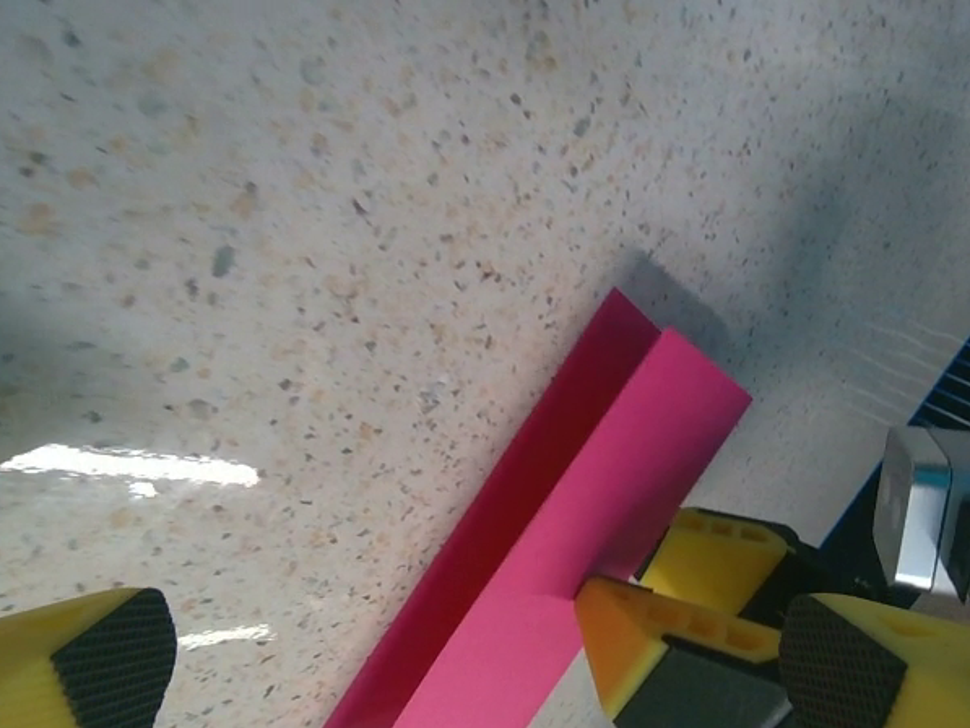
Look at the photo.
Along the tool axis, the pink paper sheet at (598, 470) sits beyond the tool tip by 3.6 inches.
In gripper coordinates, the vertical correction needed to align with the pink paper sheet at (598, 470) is 1.4 inches down.
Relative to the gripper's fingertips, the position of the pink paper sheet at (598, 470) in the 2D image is higher.
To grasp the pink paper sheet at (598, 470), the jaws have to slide right.
